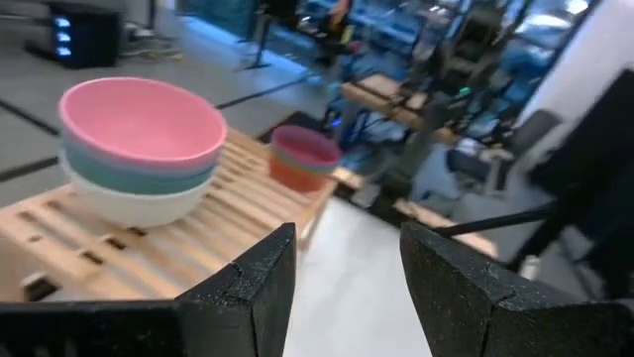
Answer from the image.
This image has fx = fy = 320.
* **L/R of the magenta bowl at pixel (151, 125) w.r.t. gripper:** Left.
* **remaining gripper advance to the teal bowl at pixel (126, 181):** 16.9 cm.
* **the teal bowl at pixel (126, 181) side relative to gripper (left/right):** Left.
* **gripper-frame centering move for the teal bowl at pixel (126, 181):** 18.3 cm to the left, 4.1 cm down.
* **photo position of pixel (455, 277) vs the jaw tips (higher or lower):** Lower.
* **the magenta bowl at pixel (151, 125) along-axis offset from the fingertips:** 27.4 cm.
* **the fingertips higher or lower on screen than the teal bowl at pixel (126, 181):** Lower.
